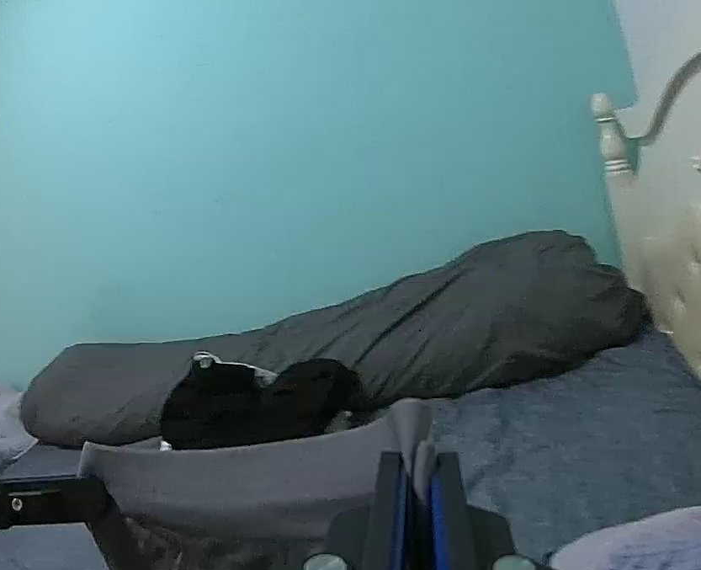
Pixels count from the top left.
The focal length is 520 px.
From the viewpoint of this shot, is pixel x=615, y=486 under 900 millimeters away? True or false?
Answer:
true
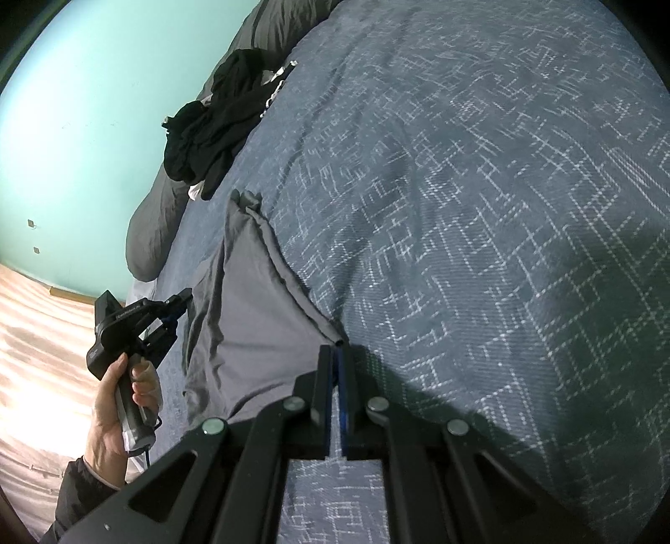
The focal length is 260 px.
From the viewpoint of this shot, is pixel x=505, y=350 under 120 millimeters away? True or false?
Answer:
true
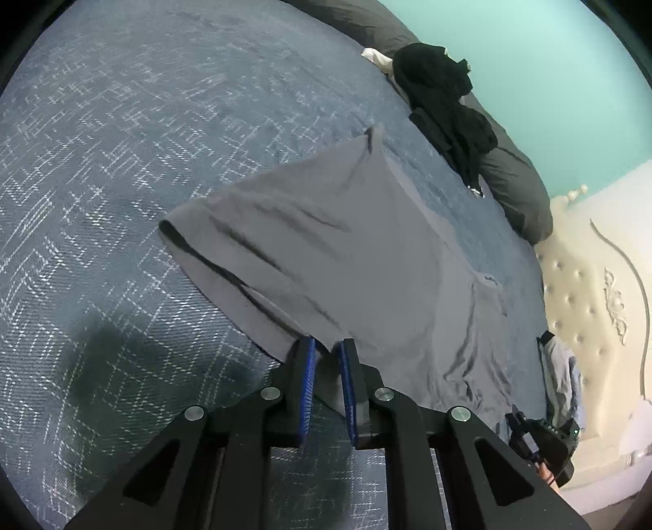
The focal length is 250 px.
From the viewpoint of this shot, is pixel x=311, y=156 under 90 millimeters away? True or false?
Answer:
false
